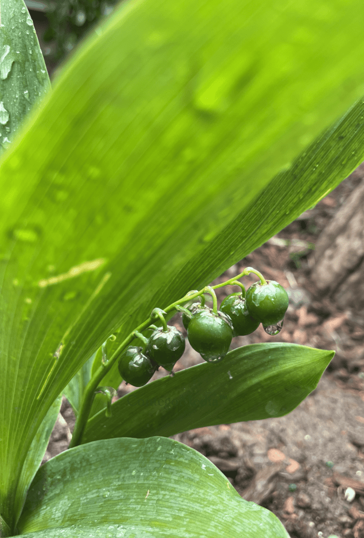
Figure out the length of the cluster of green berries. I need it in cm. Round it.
Along its longest axis, the cluster of green berries measures 4cm.
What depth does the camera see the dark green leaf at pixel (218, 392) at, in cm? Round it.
From the viewpoint of this photo, the dark green leaf at pixel (218, 392) is 13cm away.
